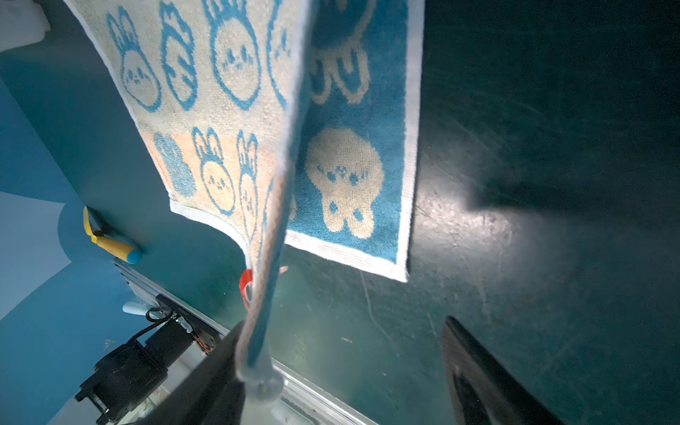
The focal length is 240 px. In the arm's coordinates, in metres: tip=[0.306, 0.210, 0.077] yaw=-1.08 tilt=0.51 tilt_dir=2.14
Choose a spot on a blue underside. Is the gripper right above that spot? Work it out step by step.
Blue underside: at (350, 165)
Spot straight below the gripper: (391, 240)
Error right in the picture ≈ -0.027 m
Error up in the picture ≈ 0.041 m
Picture right, in the arm's axes = (cos(yaw), sin(yaw)) = (cos(-1.08), sin(-1.08)) = (0.471, -0.882)
Picture up, in the arm's axes = (-sin(yaw), cos(yaw)) = (0.882, 0.471)
Move = error right × picture right + error up × picture up = -0.027 × (0.471, -0.882) + 0.041 × (0.882, 0.471) = (0.023, 0.043) m
Target = tip + move = (0.306, 0.210) + (0.023, 0.043) = (0.329, 0.253) m
Distance to move = √(0.023² + 0.043²) = 0.049 m
Lined up (within 0.02 m)? 0.049 ≥ 0.02, so no
